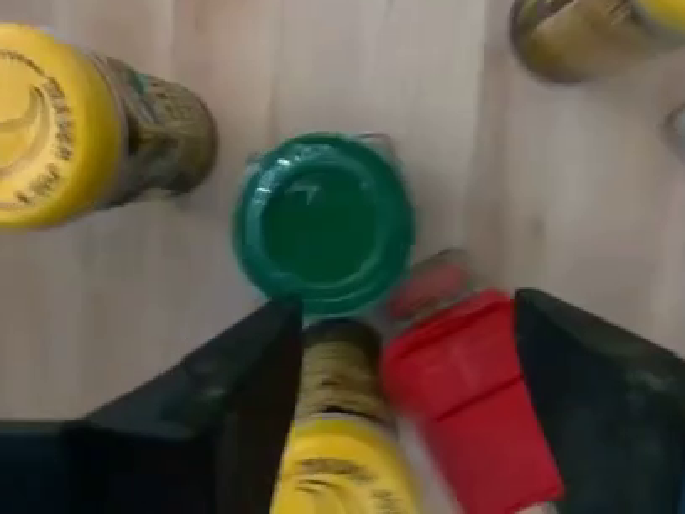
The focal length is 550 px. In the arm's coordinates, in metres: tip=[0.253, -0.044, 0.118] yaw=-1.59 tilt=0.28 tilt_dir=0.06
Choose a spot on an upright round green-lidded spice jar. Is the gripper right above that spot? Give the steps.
Upright round green-lidded spice jar: at (321, 224)
Where the gripper would land: (396, 282)
Error right in the picture ≈ -0.019 m
Error up in the picture ≈ 0.016 m
Picture right, in the arm's axes = (cos(yaw), sin(yaw)) = (cos(-1.59), sin(-1.59)) = (-0.019, -1.000)
Picture up, in the arm's axes = (-sin(yaw), cos(yaw)) = (1.000, -0.019)
Move = error right * picture right + error up * picture up = -0.019 * (-0.019, -1.000) + 0.016 * (1.000, -0.019) = (0.016, 0.019) m
Target = tip + move = (0.253, -0.044) + (0.016, 0.019) = (0.269, -0.025) m
Distance to move = sqrt(0.016^2 + 0.019^2) = 0.025 m
Lined up (within 0.02 m)? 0.025 >= 0.02, so no
